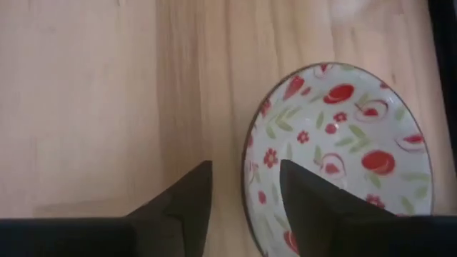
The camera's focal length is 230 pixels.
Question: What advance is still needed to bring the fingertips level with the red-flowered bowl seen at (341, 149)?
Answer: Close to 5.0 cm.

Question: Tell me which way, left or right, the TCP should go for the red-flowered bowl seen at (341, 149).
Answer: Right, that's it.

